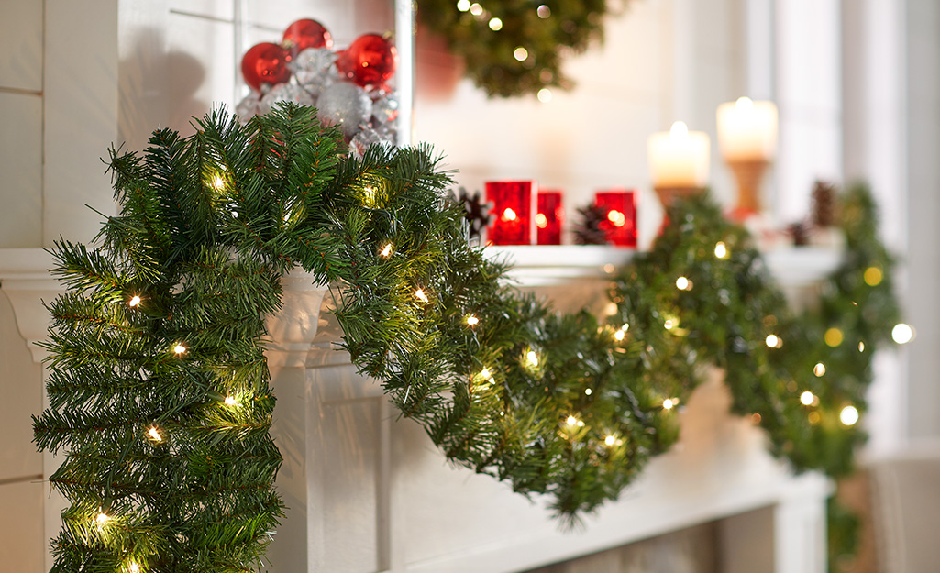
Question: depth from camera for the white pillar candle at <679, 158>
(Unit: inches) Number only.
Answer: 66.7

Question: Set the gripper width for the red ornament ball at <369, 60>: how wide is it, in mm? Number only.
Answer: 69

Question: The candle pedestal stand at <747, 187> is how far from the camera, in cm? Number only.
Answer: 186.4

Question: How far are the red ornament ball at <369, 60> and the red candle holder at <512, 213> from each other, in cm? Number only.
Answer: 26.2

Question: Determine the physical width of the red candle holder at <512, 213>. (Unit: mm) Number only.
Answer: 51

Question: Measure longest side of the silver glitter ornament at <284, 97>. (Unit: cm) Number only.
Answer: 5.5

